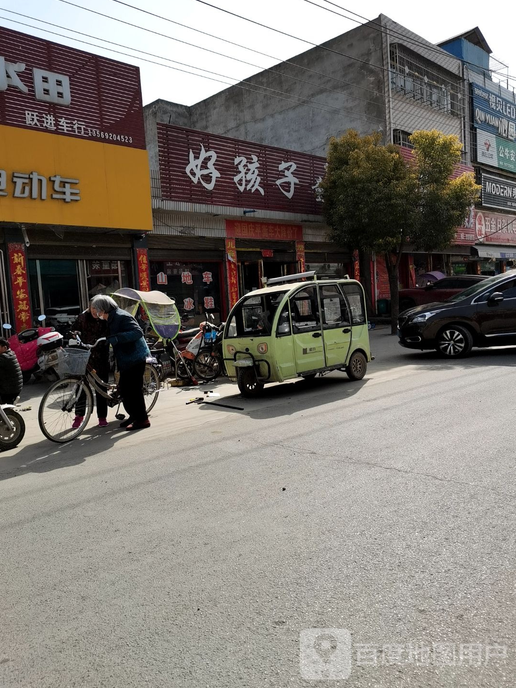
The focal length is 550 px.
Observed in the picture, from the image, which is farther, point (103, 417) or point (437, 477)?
point (103, 417)

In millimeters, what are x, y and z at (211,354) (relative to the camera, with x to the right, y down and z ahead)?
(-953, 212, 11258)

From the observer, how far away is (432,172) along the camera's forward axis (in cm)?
1759

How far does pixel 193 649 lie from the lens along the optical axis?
2.55 metres

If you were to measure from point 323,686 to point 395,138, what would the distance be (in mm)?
25625

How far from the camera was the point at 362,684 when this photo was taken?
7.49 feet

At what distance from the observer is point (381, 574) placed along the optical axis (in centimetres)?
312

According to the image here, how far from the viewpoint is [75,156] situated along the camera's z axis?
1240 centimetres

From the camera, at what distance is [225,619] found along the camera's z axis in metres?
2.77

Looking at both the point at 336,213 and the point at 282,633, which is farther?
the point at 336,213

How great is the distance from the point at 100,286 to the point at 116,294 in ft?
12.1

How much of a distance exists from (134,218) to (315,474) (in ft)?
33.8

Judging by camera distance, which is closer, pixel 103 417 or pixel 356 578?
pixel 356 578

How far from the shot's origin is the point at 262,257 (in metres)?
19.1

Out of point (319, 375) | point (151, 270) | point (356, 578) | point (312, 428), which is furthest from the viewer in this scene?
point (151, 270)

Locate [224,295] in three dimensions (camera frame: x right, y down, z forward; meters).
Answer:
(-1.09, -1.60, 17.94)

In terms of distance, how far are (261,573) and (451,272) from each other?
30.0 metres

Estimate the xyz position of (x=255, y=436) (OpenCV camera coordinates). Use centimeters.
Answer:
(-3, 109, 648)

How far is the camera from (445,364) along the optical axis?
11.2 meters

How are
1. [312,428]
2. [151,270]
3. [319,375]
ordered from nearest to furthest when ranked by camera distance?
[312,428], [319,375], [151,270]

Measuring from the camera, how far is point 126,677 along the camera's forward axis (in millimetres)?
2408

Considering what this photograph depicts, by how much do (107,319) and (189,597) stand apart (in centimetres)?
480

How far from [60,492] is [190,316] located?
12.1 meters
